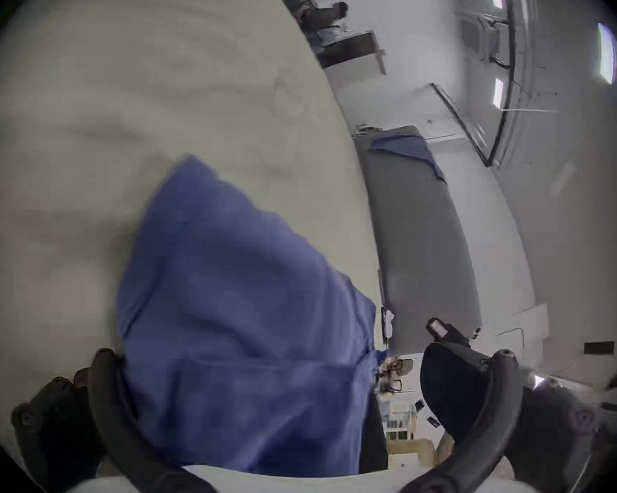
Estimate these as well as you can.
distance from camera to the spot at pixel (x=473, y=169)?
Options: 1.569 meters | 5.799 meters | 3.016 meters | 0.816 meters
5.799 meters
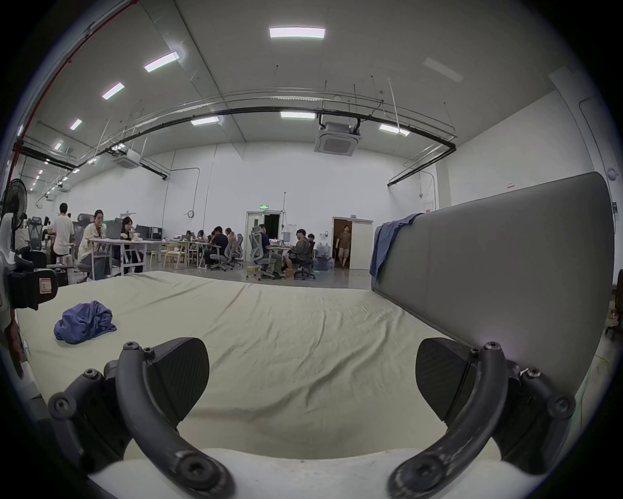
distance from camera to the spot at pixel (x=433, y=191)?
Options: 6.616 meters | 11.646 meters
6.616 meters
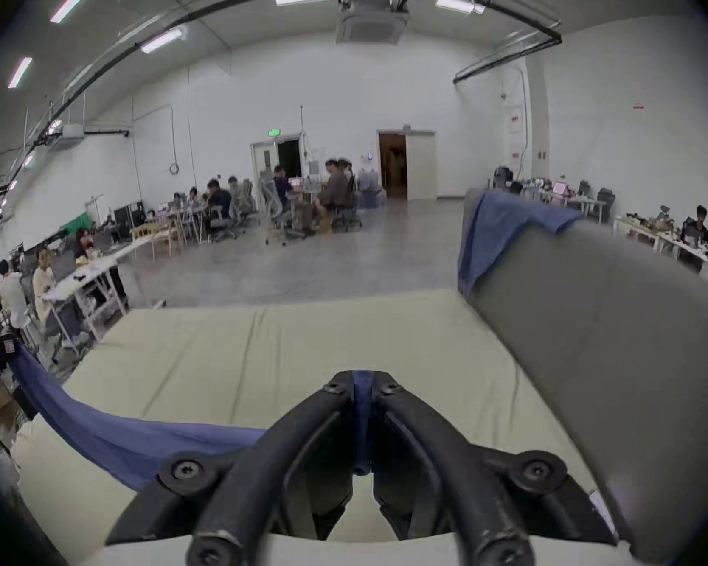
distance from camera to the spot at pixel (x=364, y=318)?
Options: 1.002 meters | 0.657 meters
1.002 meters
